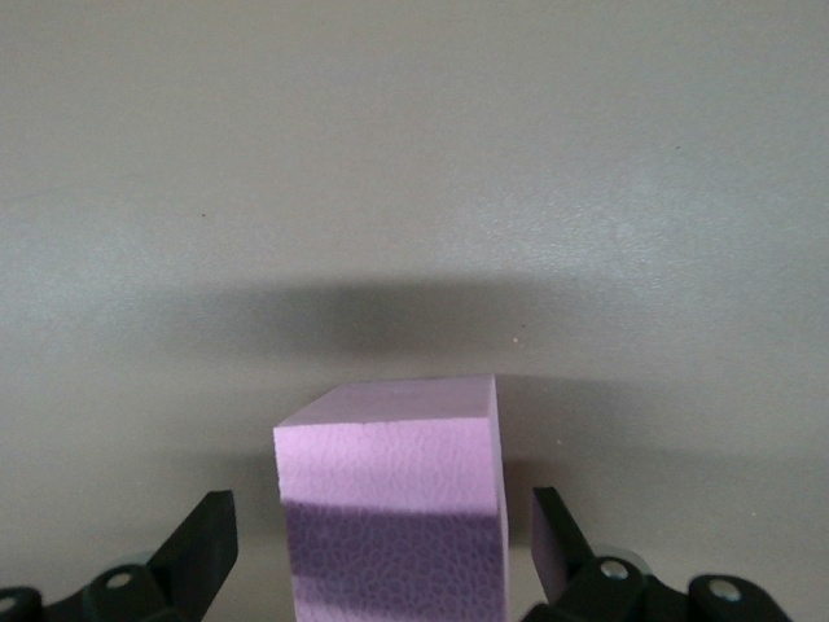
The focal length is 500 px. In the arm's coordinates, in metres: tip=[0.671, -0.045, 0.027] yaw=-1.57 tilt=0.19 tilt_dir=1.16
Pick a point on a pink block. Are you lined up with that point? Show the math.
Pink block: pixel (390, 465)
Spot straight below the gripper: (384, 495)
Gap right in the picture ≈ 0.008 m
Gap up in the picture ≈ 0.019 m
Picture right, in the arm's axes = (cos(yaw), sin(yaw)) = (cos(-1.57), sin(-1.57)) = (0.001, -1.000)
Picture up, in the arm's axes = (-sin(yaw), cos(yaw)) = (1.000, 0.001)
Move = gap right · picture right + gap up · picture up = 0.008 · (0.001, -1.000) + 0.019 · (1.000, 0.001) = (0.019, -0.008) m
New position = tip + move = (0.671, -0.045) + (0.019, -0.008) = (0.690, -0.053) m
Distance to move = √(0.019² + (-0.008)²) = 0.021 m
Lined up (within 0.02 m)? 0.021 ≥ 0.02, so no
